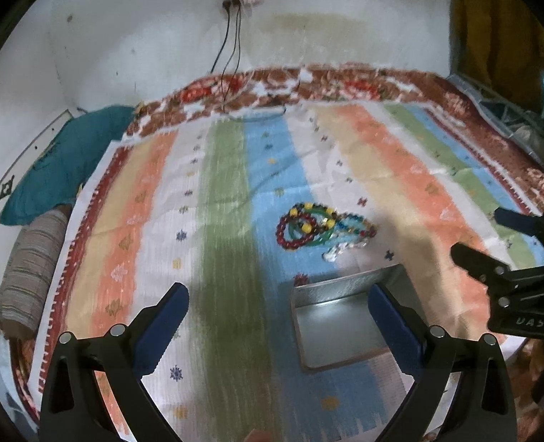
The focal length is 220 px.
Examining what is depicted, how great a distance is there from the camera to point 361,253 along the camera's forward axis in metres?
0.31

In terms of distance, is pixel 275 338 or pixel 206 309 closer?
pixel 275 338

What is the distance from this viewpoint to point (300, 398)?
0.618ft

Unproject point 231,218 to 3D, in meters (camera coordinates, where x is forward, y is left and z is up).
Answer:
(0.382, 0.071, 0.004)

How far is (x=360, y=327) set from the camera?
0.786 ft

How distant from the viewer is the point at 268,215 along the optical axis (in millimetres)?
377

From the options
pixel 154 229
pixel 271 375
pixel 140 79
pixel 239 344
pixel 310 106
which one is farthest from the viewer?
pixel 140 79

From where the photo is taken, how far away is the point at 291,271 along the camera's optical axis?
0.31 meters

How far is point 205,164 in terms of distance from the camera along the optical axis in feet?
1.62

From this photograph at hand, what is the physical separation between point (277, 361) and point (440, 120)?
0.96 m

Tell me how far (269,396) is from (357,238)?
0.846ft

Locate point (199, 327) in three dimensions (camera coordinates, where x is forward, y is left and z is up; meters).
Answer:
(0.255, 0.096, -0.140)

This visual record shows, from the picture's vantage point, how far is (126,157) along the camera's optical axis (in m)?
0.59

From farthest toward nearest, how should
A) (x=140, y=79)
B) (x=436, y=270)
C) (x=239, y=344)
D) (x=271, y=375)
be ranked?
(x=140, y=79) → (x=436, y=270) → (x=239, y=344) → (x=271, y=375)

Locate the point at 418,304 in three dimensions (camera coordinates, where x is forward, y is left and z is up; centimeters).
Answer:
(19.2, -16.1, -9.2)

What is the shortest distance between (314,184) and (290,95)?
486 millimetres

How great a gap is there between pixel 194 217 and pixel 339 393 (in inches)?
14.24

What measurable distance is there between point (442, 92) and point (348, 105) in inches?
23.73

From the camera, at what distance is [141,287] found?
11.82 inches

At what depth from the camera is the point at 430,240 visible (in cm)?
30.5

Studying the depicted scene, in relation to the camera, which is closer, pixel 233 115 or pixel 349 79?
pixel 233 115

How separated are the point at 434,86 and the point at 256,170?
1026 millimetres

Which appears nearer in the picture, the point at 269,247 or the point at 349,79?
the point at 269,247
